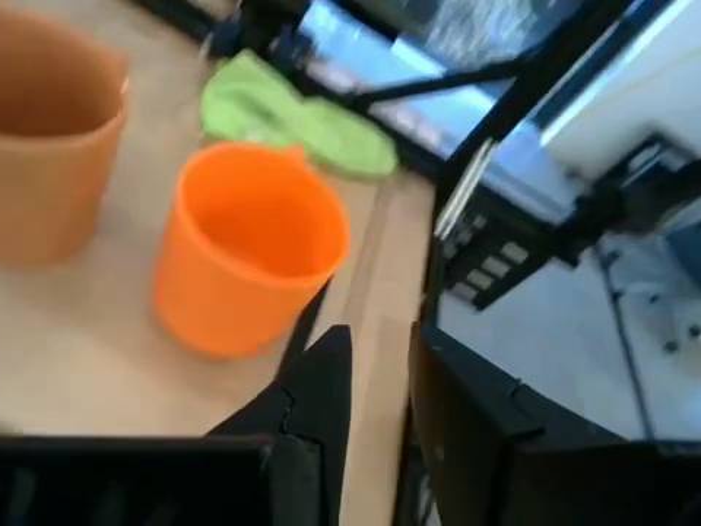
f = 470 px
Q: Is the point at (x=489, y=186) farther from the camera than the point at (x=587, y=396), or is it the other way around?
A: the point at (x=587, y=396)
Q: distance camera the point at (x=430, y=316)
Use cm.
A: 60.2 cm
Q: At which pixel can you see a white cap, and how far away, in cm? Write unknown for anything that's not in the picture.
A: unknown
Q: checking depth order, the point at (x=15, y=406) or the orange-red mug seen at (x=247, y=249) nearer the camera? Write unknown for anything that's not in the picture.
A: the point at (x=15, y=406)
